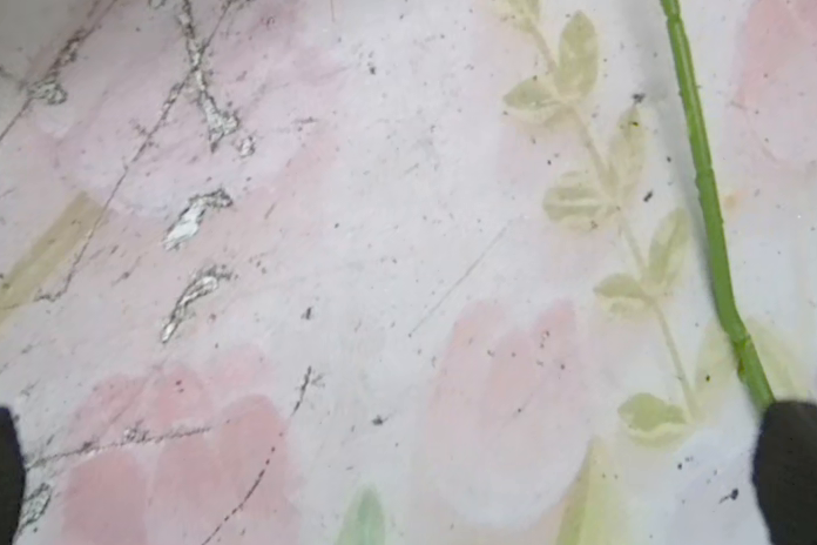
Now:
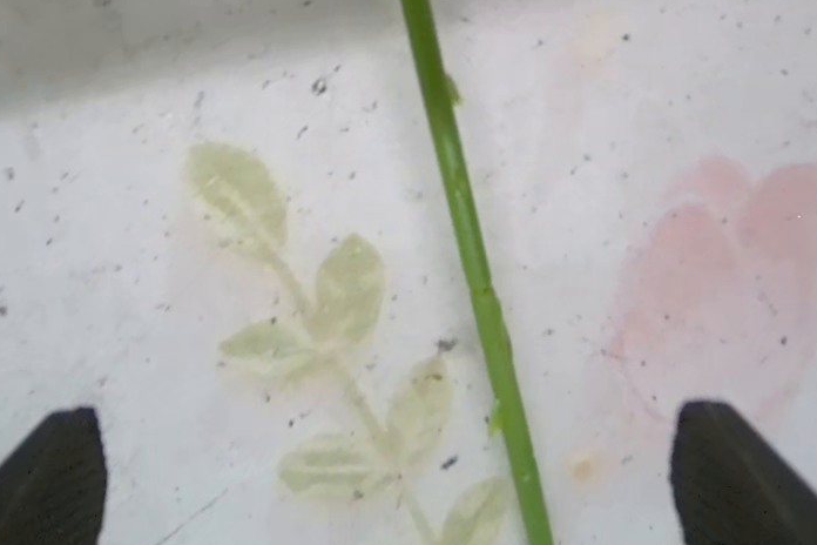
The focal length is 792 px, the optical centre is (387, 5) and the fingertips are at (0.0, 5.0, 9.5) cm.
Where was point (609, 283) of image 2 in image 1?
[729, 49]
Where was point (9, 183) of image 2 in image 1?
out of view
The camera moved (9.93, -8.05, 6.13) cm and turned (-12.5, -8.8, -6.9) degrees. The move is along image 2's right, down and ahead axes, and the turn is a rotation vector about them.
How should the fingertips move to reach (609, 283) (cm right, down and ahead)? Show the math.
Same point in image 1: (729, 49)
Lens distortion: small
Without the rotation = (729, 49) rotated by (12.5, 8.8, 6.9) degrees = (890, -76)
Parallax in y = -76 - 283 = -359 px
Pixels from centre = -76 - 5 = -81 px
Depth = (focal length * move down - pixels from centre * move ahead) / parallax = (792 * (-8.05) - (-81) * 6.13) / (-359) = (-6375.6 - (-496.53)) / (-359) = -5879.07 / (-359) = 16.4 cm
Right of the camera ≈ 4.6 cm
Down from the camera ≈ 5.4 cm
Offset = (right, down, depth) - fingertips = (4.6, 5.4, 16.4) - (0.0, 5.0, 9.5) = (4.6, 0.4, 6.9) cm
Between the fingers? no
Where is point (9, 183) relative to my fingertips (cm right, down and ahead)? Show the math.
Same point in image 1: out of view, so can't triangulate
Estimated depth ≈ 13.9 cm
Right of the camera ≈ -6.6 cm
Down from the camera ≈ 2.9 cm
Offset = (right, down, depth) - fingertips = (-6.6, 2.9, 13.9) - (0.0, 5.0, 9.5) = (-6.6, -2.1, 4.4) cm
Between the fingers? no
